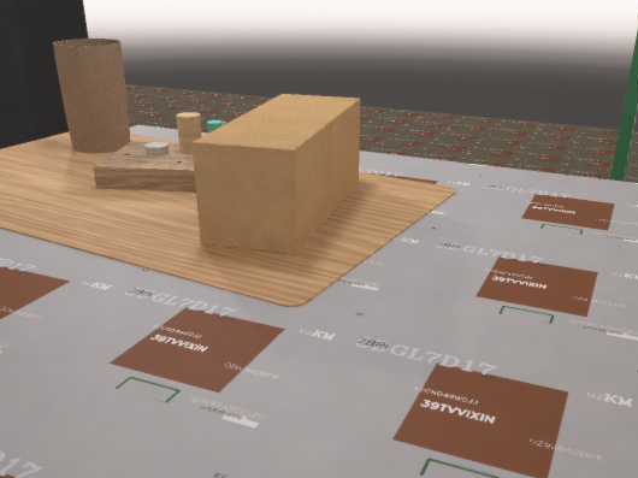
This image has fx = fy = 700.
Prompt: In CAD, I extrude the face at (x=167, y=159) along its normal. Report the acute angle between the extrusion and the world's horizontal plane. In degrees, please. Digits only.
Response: 87

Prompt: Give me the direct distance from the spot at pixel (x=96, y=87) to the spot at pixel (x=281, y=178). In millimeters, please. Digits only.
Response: 442

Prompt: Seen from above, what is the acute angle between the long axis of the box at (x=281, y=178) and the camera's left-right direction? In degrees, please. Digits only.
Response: 74

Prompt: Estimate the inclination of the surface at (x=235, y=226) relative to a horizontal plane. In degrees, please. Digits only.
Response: 90

